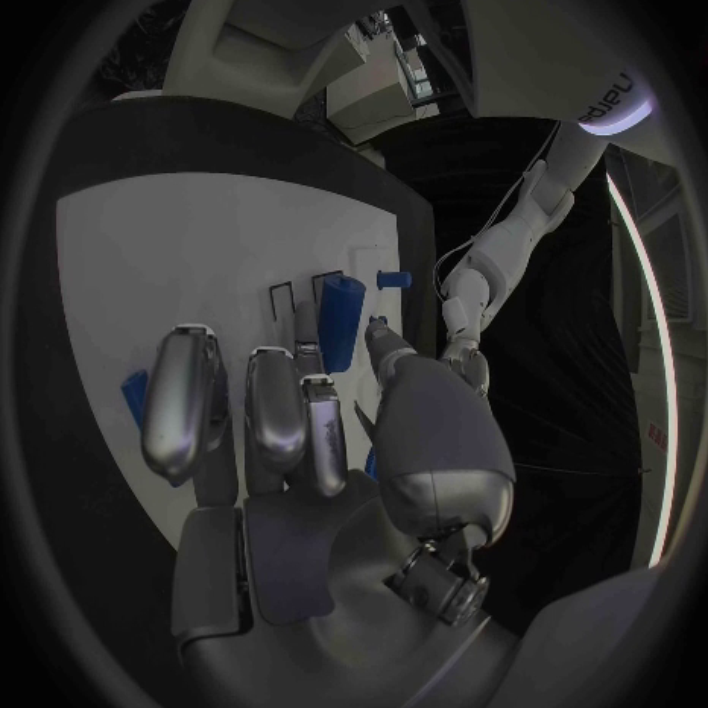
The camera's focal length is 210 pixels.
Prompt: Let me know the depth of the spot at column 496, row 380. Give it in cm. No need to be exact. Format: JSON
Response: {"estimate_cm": 84}

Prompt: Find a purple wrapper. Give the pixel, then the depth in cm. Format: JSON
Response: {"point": null, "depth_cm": null}

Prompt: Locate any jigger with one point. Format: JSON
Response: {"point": null}

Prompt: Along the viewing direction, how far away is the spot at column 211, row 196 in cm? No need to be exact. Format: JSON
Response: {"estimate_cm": 9}

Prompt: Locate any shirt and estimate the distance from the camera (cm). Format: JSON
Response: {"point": null, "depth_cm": null}

